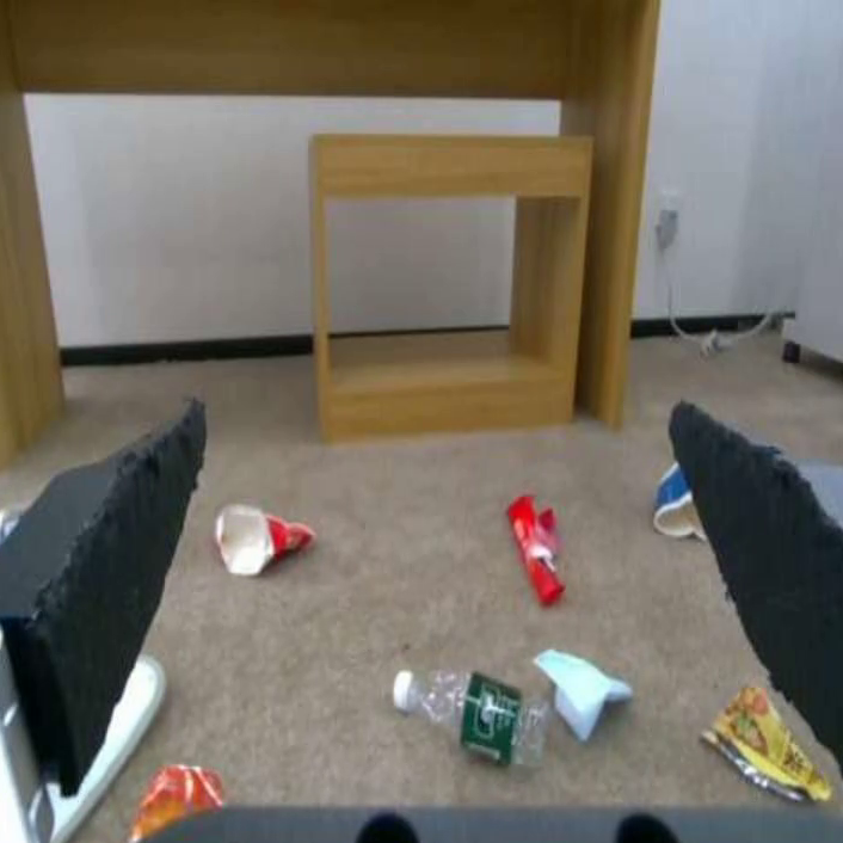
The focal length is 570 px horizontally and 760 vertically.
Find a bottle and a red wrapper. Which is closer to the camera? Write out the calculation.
Bottle: at (499, 726), depth ≈ 57.6 cm
Red wrapper: at (535, 529), depth ≈ 90.2 cm
Depths: 57.6 < 90.2
Answer: bottle
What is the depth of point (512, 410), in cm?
132.0
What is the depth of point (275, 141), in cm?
169.6
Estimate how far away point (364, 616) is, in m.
0.790
